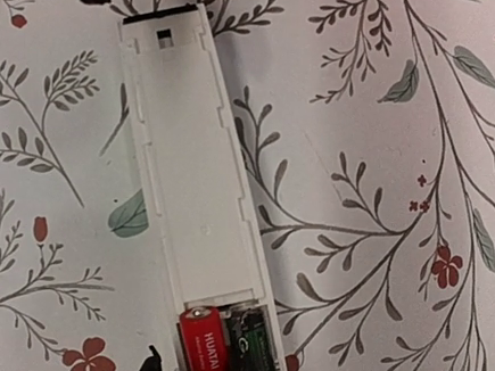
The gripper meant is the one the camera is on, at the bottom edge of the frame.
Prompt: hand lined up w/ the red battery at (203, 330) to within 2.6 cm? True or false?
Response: True.

